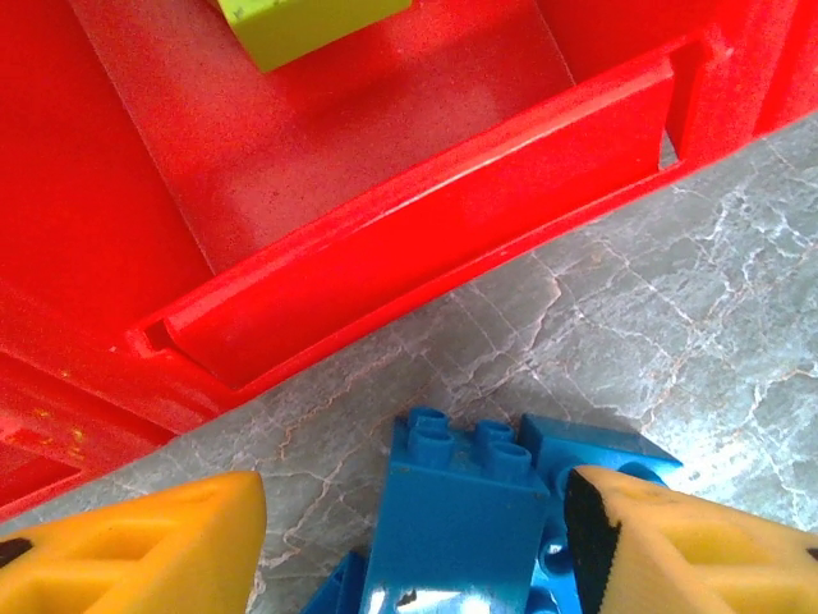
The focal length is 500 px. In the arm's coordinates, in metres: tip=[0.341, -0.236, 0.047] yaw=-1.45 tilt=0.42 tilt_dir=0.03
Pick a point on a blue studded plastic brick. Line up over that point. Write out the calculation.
Blue studded plastic brick: at (454, 505)
Spot straight below the gripper: (409, 494)
Offset right in the image: about 0.008 m
Offset up in the image: about -0.002 m
Image right, in the arm's axes = (cos(yaw), sin(yaw)) = (cos(-1.45), sin(-1.45)) = (0.121, -0.993)
Image up, in the arm's axes = (-sin(yaw), cos(yaw)) = (0.993, 0.121)
Move = offset right * image right + offset up * image up = 0.008 * (0.121, -0.993) + (-0.002) * (0.993, 0.121) = (-0.001, -0.008) m
Goal = tip + move = (0.341, -0.236) + (-0.001, -0.008) = (0.340, -0.244) m
Length of the move = sqrt((-0.001)^2 + (-0.008)^2) = 0.008 m
Lined up before moving (within 0.02 m)? 0.008 < 0.02, so yes
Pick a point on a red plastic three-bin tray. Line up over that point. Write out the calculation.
Red plastic three-bin tray: at (422, 256)
Spot straight below the gripper: (409, 494)
Offset right in the image: about 0.002 m
Offset up in the image: about 0.044 m
Image right, in the arm's axes = (cos(yaw), sin(yaw)) = (cos(-1.45), sin(-1.45)) = (0.121, -0.993)
Image up, in the arm's axes = (-sin(yaw), cos(yaw)) = (0.993, 0.121)
Move = offset right * image right + offset up * image up = 0.002 * (0.121, -0.993) + 0.044 * (0.993, 0.121) = (0.044, 0.003) m
Goal = tip + move = (0.341, -0.236) + (0.044, 0.003) = (0.385, -0.233) m
Length of the move = sqrt(0.044^2 + 0.003^2) = 0.044 m
Lined up before moving (within 0.02 m)? 0.044 >= 0.02, so no
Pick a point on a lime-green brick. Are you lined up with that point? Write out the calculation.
Lime-green brick: at (308, 19)
Spot straight below the gripper: (409, 494)
Offset right in the image: about -0.016 m
Offset up in the image: about 0.084 m
Image right, in the arm's axes = (cos(yaw), sin(yaw)) = (cos(-1.45), sin(-1.45)) = (0.121, -0.993)
Image up, in the arm's axes = (-sin(yaw), cos(yaw)) = (0.993, 0.121)
Move = offset right * image right + offset up * image up = -0.016 * (0.121, -0.993) + 0.084 * (0.993, 0.121) = (0.081, 0.026) m
Goal = tip + move = (0.341, -0.236) + (0.081, 0.026) = (0.422, -0.210) m
Length of the move = sqrt(0.081^2 + 0.026^2) = 0.085 m
Lined up (within 0.02 m)? 0.085 >= 0.02, so no
